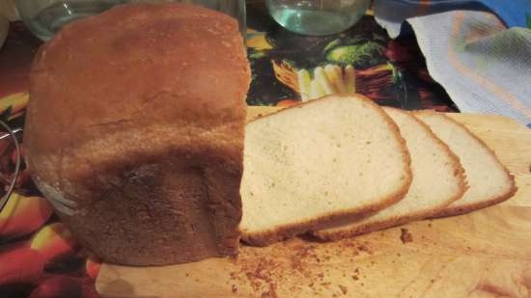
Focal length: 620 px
[request] Planning a pinch grasp: is the bread slice at 320,167 narrower than the 200 millimeters finger gap? Answer yes or no.
[reply] yes
[request] Not the length, the width: how wide is the loaf of bread at 142,131? In mm, please.
[reply] about 135 millimeters
